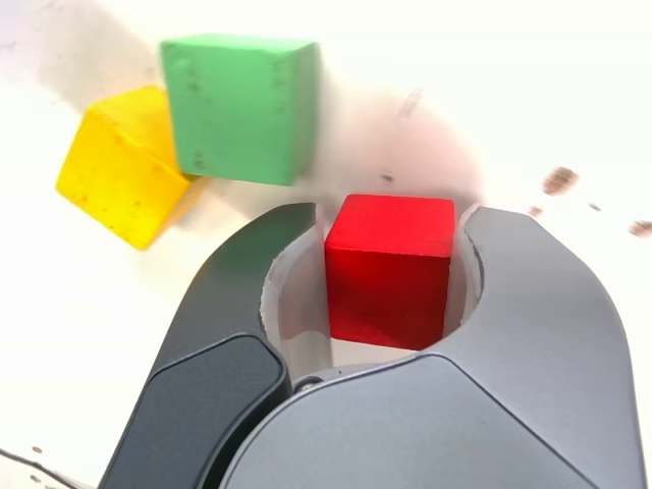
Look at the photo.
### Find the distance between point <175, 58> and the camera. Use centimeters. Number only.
11.4

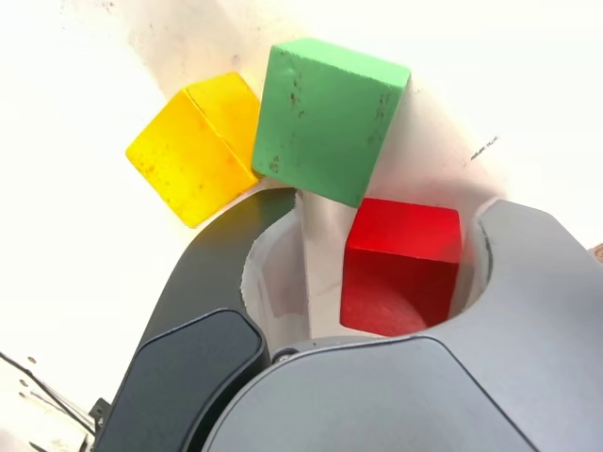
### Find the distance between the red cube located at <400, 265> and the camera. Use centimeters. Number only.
12.0

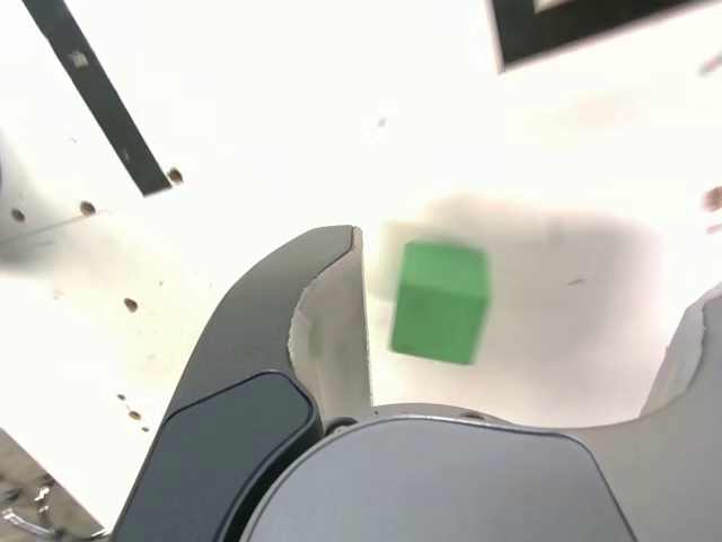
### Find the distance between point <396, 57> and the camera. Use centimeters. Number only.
18.1

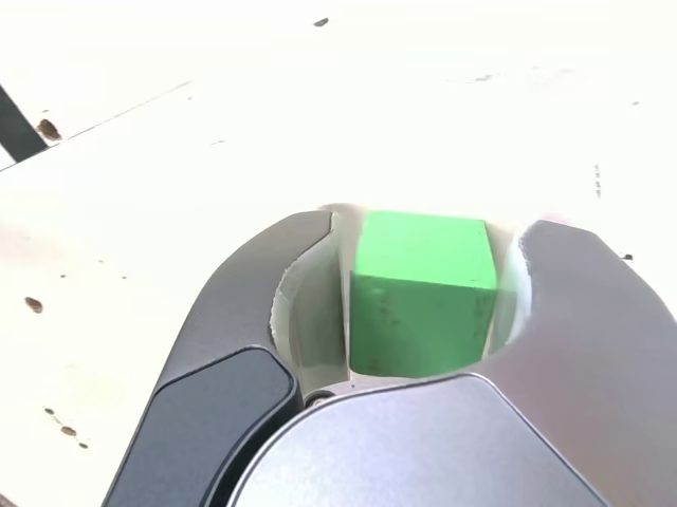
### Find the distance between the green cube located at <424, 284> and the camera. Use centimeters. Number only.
10.9

